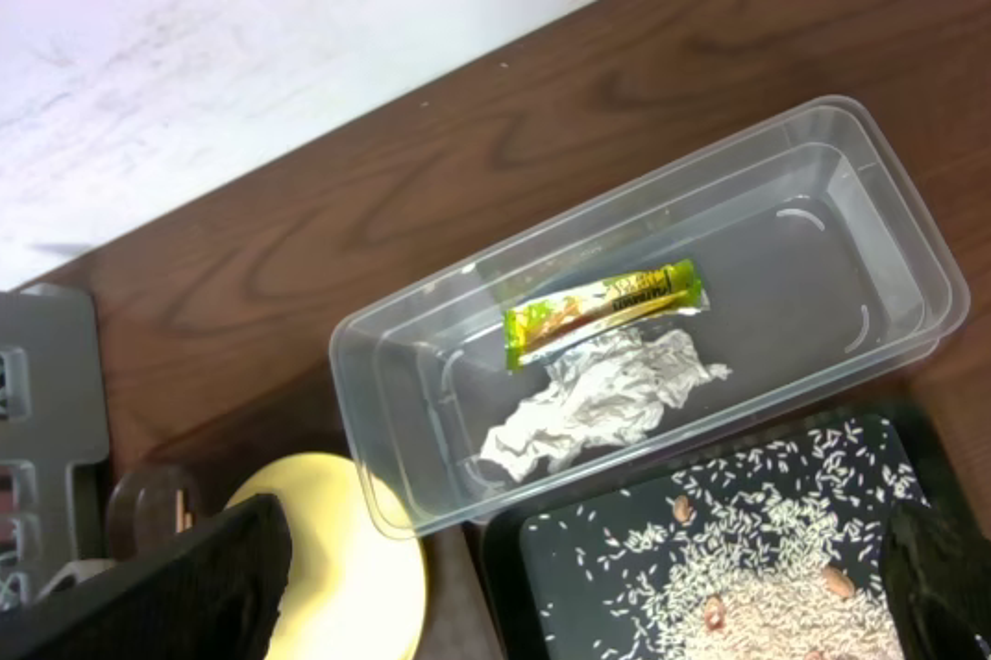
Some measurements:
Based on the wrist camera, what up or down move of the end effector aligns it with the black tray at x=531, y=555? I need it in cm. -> Down: 23.2 centimetres
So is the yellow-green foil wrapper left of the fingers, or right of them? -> Left
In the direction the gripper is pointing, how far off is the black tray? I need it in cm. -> Approx. 23.0 centimetres
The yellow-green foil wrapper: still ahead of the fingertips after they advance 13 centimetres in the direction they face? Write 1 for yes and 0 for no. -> 1
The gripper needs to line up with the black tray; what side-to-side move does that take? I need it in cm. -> Left: 3.2 centimetres
